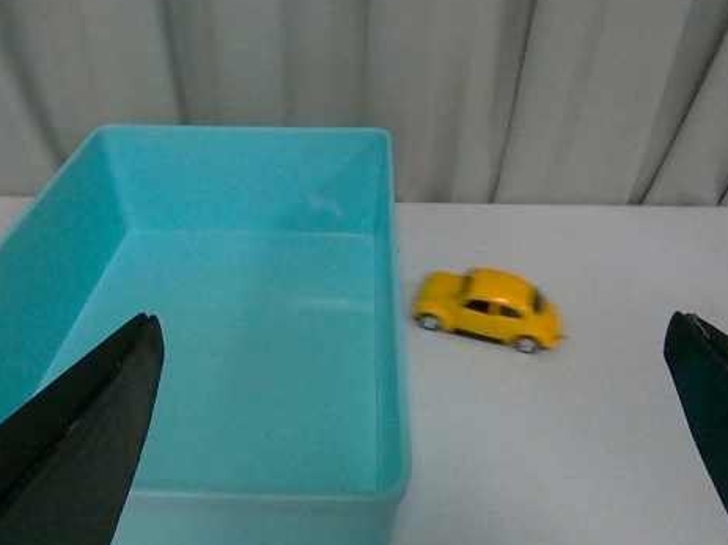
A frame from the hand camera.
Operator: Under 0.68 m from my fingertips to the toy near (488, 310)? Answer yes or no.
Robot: Yes
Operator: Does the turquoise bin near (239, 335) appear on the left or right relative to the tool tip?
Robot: Hmm, left.
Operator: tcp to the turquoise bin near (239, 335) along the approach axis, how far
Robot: 258 mm or so.
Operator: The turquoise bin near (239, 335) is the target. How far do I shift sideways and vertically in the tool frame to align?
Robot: Move the gripper 86 mm to the left and 247 mm down.
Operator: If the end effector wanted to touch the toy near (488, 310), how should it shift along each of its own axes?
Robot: Using the gripper's own axes, the move from the fingertips to the toy near (488, 310) is 91 mm to the right, 229 mm down and 264 mm forward.
